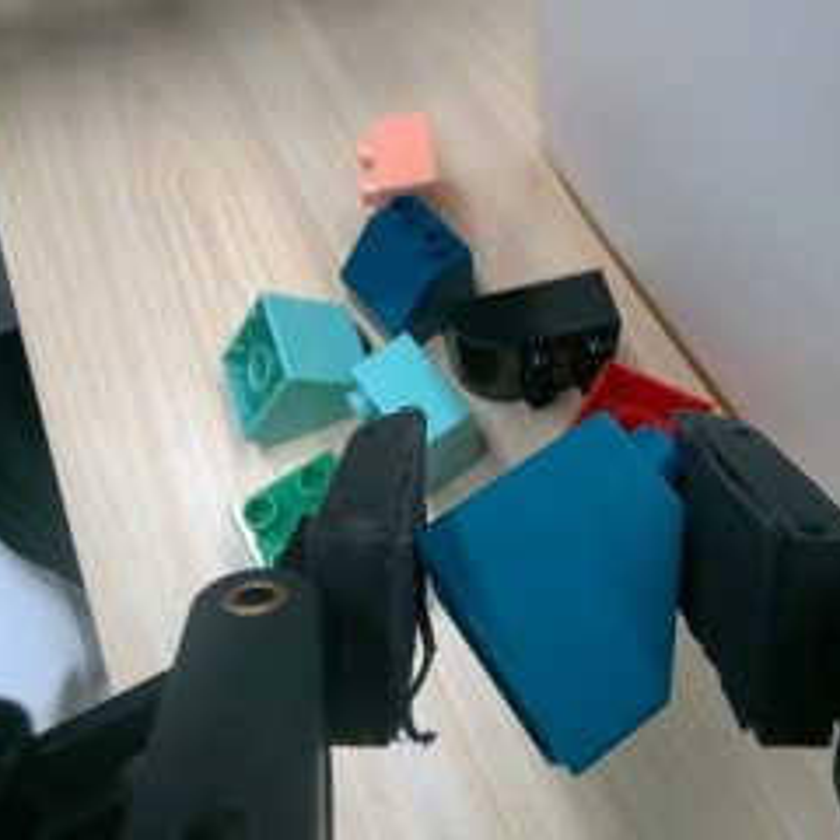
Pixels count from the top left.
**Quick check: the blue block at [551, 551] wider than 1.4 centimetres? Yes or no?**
Yes

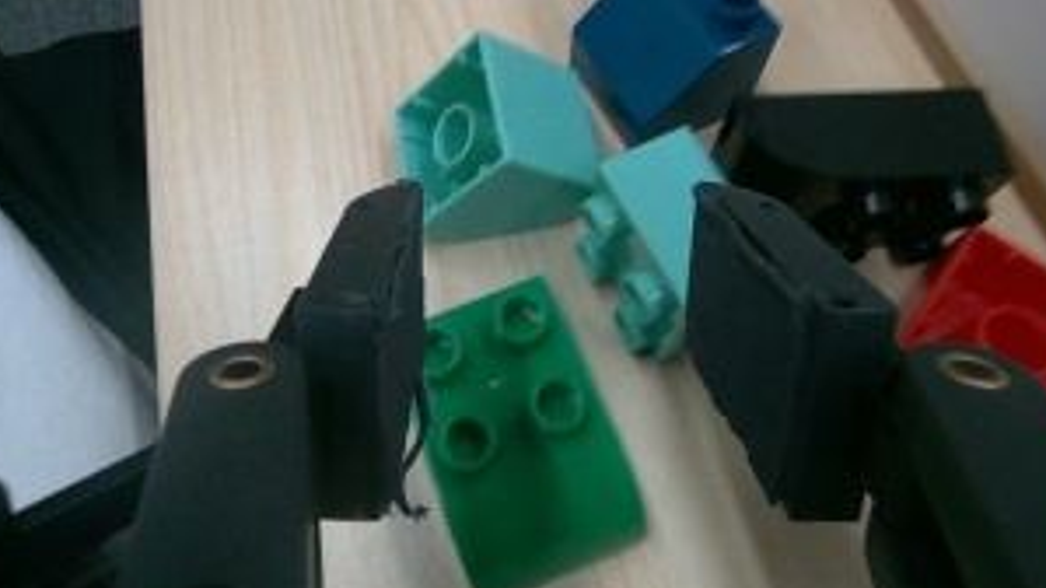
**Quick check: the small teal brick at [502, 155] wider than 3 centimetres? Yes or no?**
Yes

